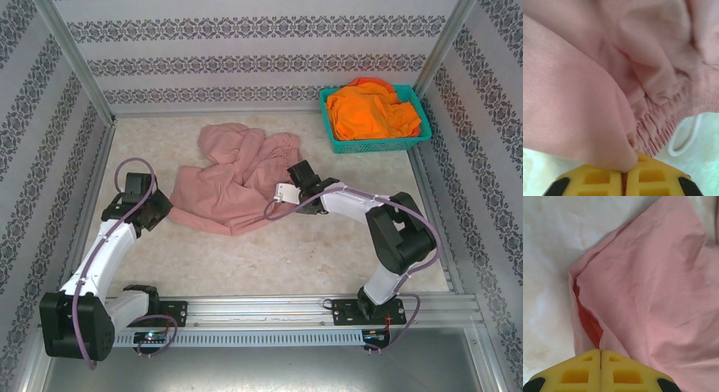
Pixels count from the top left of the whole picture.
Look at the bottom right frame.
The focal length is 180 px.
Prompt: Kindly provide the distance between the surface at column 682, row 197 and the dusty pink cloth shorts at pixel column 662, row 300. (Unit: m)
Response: 0.137 m

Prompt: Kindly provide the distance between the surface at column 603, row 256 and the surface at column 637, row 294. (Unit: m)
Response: 0.059 m

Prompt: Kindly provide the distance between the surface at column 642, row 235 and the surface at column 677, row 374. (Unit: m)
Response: 0.174 m

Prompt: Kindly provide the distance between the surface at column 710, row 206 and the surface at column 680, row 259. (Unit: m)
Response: 0.117 m

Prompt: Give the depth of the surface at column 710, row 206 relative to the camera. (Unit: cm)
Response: 28.8 cm

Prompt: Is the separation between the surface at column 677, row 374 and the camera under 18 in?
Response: yes

